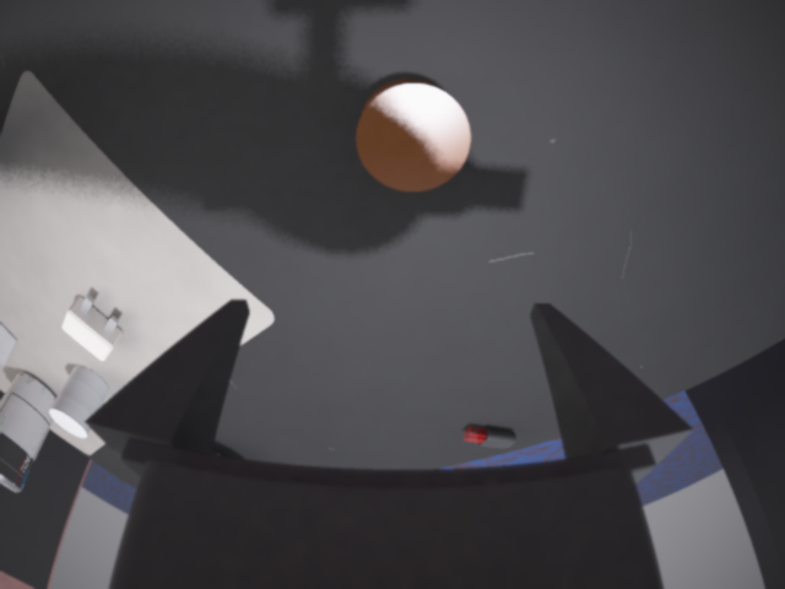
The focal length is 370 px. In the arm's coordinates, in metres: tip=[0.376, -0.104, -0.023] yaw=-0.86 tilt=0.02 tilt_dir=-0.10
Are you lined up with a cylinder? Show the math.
Cylinder: at (412, 135)
Spot straight below the gripper: (389, 206)
Offset right in the picture ≈ 0.007 m
Offset up in the picture ≈ 0.039 m
Picture right, in the arm's axes = (cos(yaw), sin(yaw)) = (cos(-0.86), sin(-0.86)) = (0.652, -0.758)
Picture up, in the arm's axes = (-sin(yaw), cos(yaw)) = (0.758, 0.652)
Move = offset right × picture right + offset up × picture up = 0.007 × (0.652, -0.758) + 0.039 × (0.758, 0.652) = (0.034, 0.020) m
Goal = tip + move = (0.376, -0.104) + (0.034, 0.020) = (0.410, -0.084) m
Length of the move = √(0.034² + 0.020²) = 0.039 m
Lined up (within 0.02 m)? 0.039 ≥ 0.02, so no
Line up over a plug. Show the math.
Plug: at (491, 437)
Spot straight below the gripper: (389, 206)
Offset right in the picture ≈ 0.081 m
Offset up in the picture ≈ -0.185 m
Picture right, in the arm's axes = (cos(yaw), sin(yaw)) = (cos(-0.86), sin(-0.86)) = (0.652, -0.758)
Picture up, in the arm's axes = (-sin(yaw), cos(yaw)) = (0.758, 0.652)
Move = offset right × picture right + offset up × picture up = 0.081 × (0.652, -0.758) + (-0.185) × (0.758, 0.652) = (-0.087, -0.182) m
Goal = tip + move = (0.376, -0.104) + (-0.087, -0.182) = (0.289, -0.286) m
Length of the move = √((-0.087)² + (-0.182)²) = 0.202 m
Lined up before the move (within 0.02 m)? 0.202 ≥ 0.02, so no
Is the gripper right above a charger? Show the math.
Charger: at (92, 328)
Spot straight below the gripper: (389, 206)
Offset right in the picture ≈ -0.199 m
Offset up in the picture ≈ -0.067 m
Picture right, in the arm's axes = (cos(yaw), sin(yaw)) = (cos(-0.86), sin(-0.86)) = (0.652, -0.758)
Picture up, in the arm's axes = (-sin(yaw), cos(yaw)) = (0.758, 0.652)
Move = offset right × picture right + offset up × picture up = -0.199 × (0.652, -0.758) + (-0.067) × (0.758, 0.652) = (-0.181, 0.107) m
Goal = tip + move = (0.376, -0.104) + (-0.181, 0.107) = (0.195, 0.003) m
Length of the move = √((-0.181)² + 0.107²) = 0.210 m
Lined up (within 0.02 m)? 0.210 ≥ 0.02, so no
